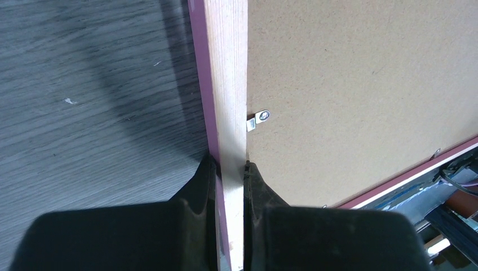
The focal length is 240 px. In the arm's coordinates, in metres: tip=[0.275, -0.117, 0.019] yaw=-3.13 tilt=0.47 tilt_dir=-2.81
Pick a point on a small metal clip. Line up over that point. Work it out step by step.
Small metal clip: pixel (261, 116)
Where the gripper would land: (228, 158)
Gap right in the picture ≈ 0.021 m
Gap up in the picture ≈ 0.026 m
Picture right, in the arm's axes = (cos(yaw), sin(yaw)) = (cos(-3.13), sin(-3.13)) = (-1.000, -0.012)
Picture up, in the arm's axes = (-sin(yaw), cos(yaw)) = (0.012, -1.000)
Move = gap right × picture right + gap up × picture up = 0.021 × (-1.000, -0.012) + 0.026 × (0.012, -1.000) = (-0.021, -0.026) m
Target = tip + move = (0.275, -0.117) + (-0.021, -0.026) = (0.254, -0.143) m
Distance to move = √((-0.021)² + (-0.026)²) = 0.033 m
Lined up before moving (within 0.02 m)? 0.033 ≥ 0.02, so no
